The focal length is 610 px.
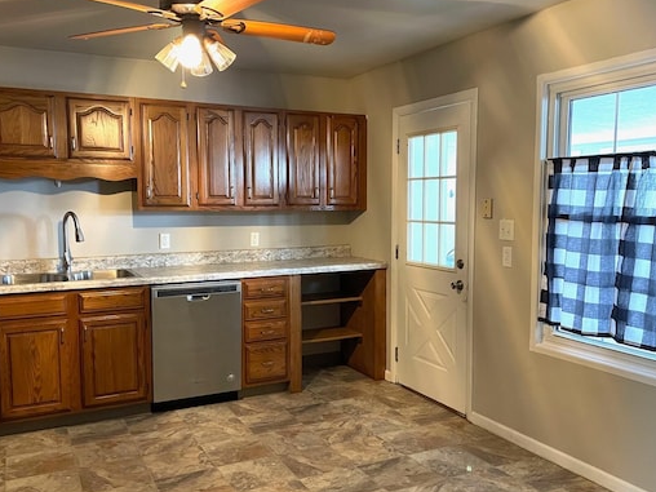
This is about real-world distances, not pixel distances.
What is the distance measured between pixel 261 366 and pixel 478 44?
2.63 metres

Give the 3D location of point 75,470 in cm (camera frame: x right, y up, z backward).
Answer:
(-136, -121, -323)

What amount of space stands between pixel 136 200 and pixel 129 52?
1034mm

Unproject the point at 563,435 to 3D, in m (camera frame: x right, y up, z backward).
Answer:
(1.28, -1.03, -3.28)

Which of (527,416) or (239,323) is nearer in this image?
(527,416)

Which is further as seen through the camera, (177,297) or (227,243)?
(227,243)

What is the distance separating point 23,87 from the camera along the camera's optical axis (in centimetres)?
407

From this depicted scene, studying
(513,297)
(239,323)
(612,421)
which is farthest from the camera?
(239,323)

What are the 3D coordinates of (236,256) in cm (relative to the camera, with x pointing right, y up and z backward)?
(-74, -8, -490)

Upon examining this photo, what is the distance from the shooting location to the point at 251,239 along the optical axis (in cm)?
497

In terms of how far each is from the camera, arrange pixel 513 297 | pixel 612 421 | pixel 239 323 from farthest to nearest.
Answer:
1. pixel 239 323
2. pixel 513 297
3. pixel 612 421

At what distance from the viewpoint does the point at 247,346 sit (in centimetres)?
434

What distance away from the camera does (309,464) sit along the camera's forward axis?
3.32m

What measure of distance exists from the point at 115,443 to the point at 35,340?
806 mm

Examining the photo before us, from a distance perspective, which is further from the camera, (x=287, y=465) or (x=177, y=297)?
(x=177, y=297)

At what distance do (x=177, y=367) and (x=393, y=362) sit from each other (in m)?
1.69

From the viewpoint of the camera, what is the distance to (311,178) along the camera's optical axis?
4864 mm

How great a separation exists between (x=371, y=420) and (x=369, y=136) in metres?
2.31

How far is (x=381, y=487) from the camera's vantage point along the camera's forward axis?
3052 mm

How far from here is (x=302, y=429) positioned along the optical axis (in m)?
3.82

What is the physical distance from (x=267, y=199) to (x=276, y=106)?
2.71 feet

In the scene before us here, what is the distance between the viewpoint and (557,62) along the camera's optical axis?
3264mm

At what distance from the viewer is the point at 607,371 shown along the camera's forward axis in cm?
302
